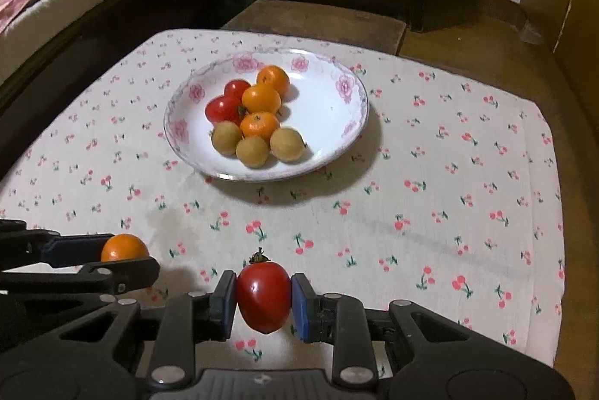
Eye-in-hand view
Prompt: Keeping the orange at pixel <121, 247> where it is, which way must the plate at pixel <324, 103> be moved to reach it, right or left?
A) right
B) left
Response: B) left

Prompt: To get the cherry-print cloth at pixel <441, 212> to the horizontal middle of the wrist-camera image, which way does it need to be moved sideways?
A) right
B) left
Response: B) left

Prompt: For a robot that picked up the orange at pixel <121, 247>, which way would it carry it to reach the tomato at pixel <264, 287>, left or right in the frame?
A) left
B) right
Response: B) right

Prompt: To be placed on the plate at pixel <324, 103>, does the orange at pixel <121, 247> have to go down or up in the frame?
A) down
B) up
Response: B) up

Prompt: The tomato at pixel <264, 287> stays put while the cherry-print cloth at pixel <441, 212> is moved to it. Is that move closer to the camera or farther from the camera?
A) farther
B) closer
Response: B) closer

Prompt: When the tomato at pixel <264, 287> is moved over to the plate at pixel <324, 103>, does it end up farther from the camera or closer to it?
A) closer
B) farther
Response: B) farther

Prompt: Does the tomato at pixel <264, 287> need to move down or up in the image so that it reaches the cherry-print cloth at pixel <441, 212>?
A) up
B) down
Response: A) up

